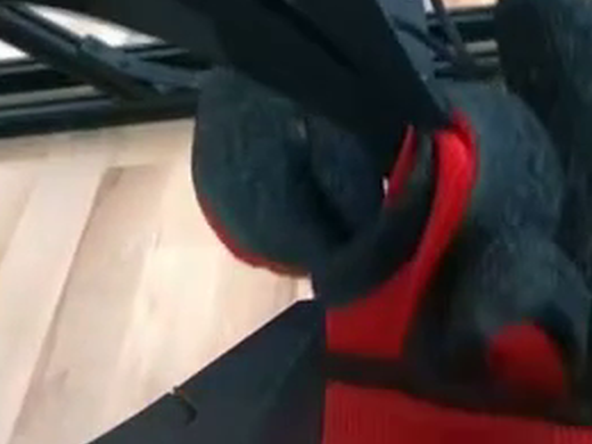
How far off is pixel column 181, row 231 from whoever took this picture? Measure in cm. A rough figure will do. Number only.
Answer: 46
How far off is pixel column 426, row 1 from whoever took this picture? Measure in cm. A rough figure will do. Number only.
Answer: 50
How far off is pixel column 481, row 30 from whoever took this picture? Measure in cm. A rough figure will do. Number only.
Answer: 51
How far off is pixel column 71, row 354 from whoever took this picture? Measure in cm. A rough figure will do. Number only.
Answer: 41
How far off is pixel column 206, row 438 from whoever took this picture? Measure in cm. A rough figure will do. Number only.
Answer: 7
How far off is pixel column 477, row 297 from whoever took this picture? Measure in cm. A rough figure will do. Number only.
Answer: 11
